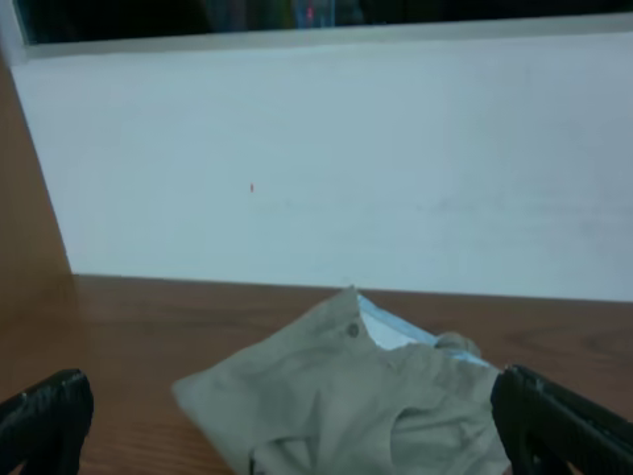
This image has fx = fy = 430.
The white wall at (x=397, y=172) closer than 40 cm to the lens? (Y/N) N
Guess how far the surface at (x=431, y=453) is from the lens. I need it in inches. 15.1 in
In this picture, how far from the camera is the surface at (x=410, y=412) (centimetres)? 40.6 cm
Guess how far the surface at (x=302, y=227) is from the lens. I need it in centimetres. 66.4 cm
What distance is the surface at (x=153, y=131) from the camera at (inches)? 25.0 in
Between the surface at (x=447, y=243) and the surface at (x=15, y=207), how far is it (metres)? 0.665 m
